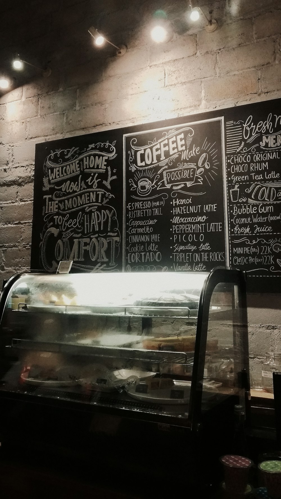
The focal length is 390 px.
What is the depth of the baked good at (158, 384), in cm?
185.1
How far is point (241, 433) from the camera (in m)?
1.873
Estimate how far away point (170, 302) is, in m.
2.064
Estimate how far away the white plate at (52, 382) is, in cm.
211.1
